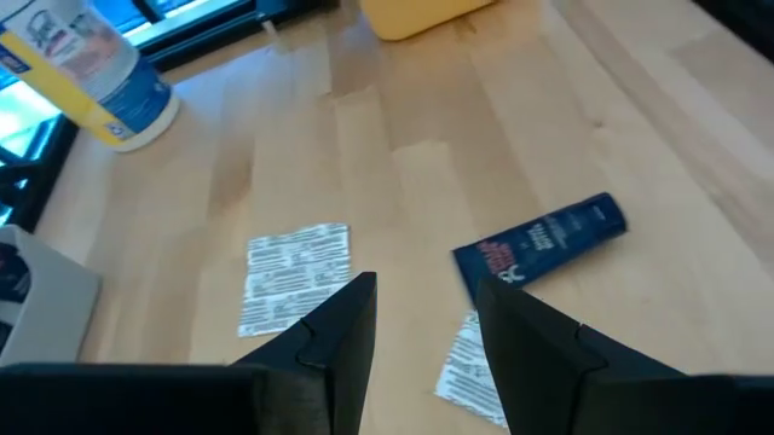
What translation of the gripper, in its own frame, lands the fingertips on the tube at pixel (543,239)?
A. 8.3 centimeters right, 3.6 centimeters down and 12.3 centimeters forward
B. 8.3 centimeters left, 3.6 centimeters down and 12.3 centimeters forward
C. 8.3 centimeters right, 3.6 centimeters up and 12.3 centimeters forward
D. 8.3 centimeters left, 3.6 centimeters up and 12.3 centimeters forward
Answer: A. 8.3 centimeters right, 3.6 centimeters down and 12.3 centimeters forward
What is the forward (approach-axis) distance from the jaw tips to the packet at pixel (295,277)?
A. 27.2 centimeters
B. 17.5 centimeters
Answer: B. 17.5 centimeters
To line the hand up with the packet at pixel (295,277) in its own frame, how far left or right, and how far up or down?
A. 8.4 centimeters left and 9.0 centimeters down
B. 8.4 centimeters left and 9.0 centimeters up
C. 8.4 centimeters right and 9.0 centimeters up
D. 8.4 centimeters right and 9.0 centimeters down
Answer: A. 8.4 centimeters left and 9.0 centimeters down
